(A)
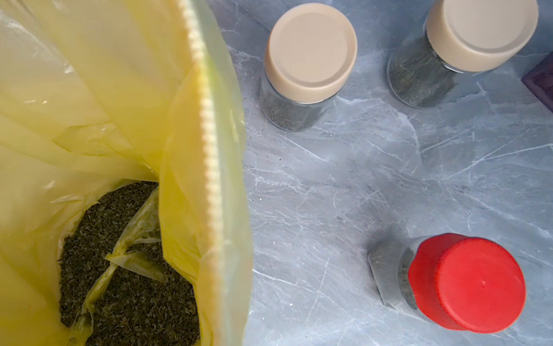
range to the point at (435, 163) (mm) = 417
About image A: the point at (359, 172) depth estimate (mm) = 405
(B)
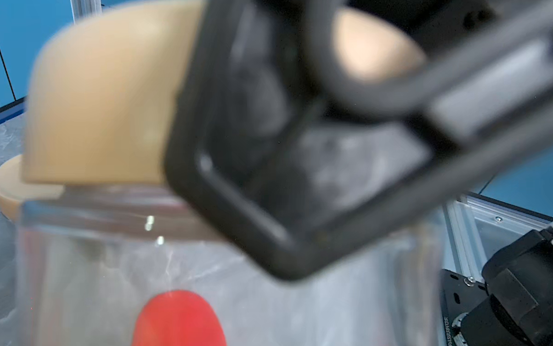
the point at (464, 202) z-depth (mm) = 628
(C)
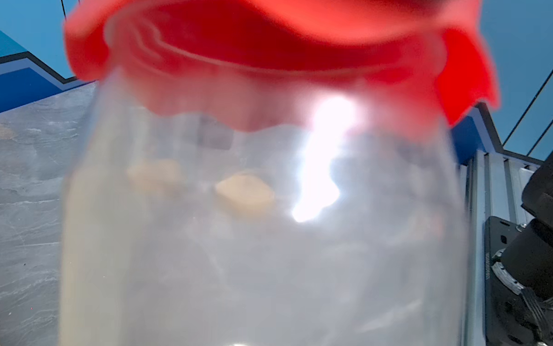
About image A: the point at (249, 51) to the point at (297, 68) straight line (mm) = 146
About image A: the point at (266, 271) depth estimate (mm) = 369
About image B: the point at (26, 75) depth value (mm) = 520
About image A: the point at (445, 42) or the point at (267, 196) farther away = point at (267, 196)
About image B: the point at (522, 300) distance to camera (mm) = 313
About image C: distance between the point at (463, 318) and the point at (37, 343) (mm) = 405
